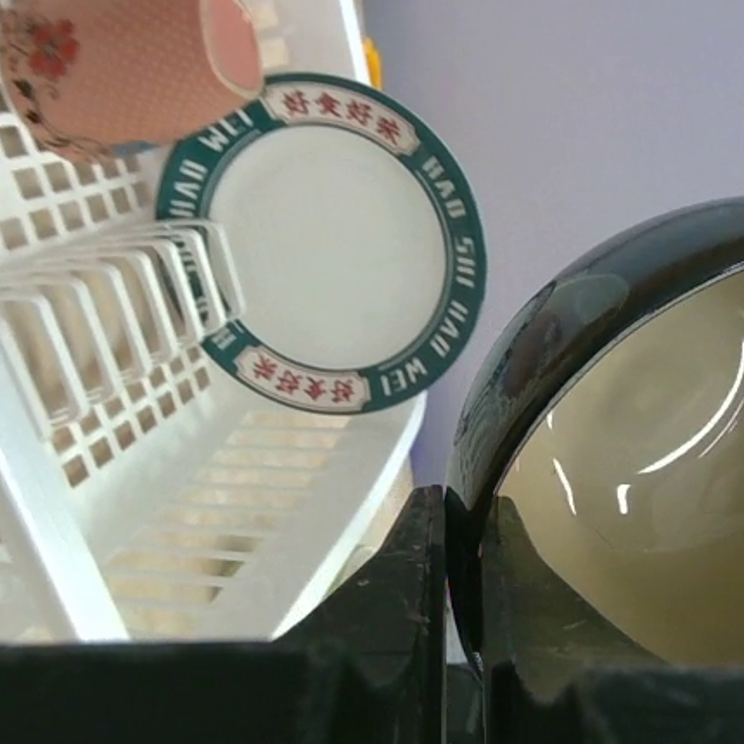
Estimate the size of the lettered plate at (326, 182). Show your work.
Physical span ≈ 19.6 cm
Edges: (270, 80), (385, 405)
Apparent span = √((385 - 270)² + (405 - 80)²) = 345 px
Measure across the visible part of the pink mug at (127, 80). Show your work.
Physical span ≈ 12.0 cm
Edges: (4, 80), (262, 80)
Apparent span = 262 - 4 = 258 px
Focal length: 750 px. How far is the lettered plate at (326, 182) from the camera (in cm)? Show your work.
Depth = focal length × physical span / apparent span = 750 × 19.6 / 345 = 42.6 cm
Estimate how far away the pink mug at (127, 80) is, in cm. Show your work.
Depth = focal length × physical span / apparent span = 750 × 12.0 / 258 = 34.9 cm
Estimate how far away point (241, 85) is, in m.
0.36
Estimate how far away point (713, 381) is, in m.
0.18
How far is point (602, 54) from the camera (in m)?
0.78
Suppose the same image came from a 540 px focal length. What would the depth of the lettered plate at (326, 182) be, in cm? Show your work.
Depth = focal length × physical span / apparent span = 540 × 19.6 / 345 = 30.7 cm
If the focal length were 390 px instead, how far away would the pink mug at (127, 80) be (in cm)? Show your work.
Depth = focal length × physical span / apparent span = 390 × 12.0 / 258 = 18.1 cm
